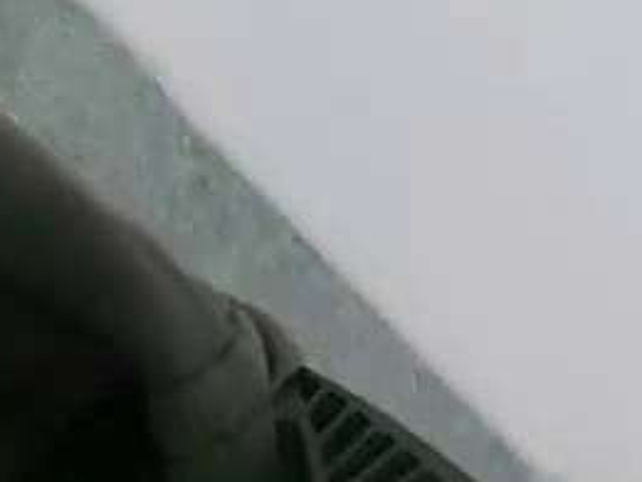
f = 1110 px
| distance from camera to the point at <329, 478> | 0.11 metres. |
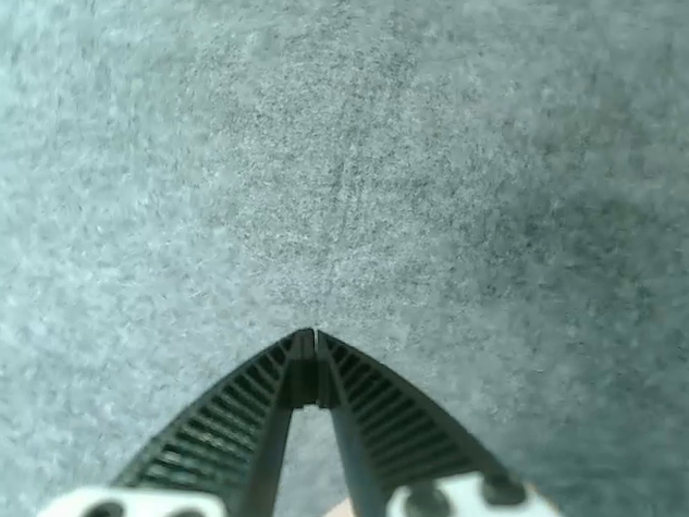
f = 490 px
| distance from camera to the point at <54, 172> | 0.29 metres. |
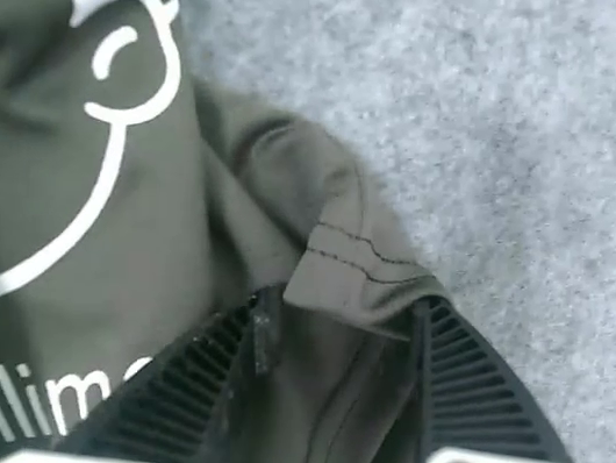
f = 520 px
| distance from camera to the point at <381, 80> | 0.14 metres. |
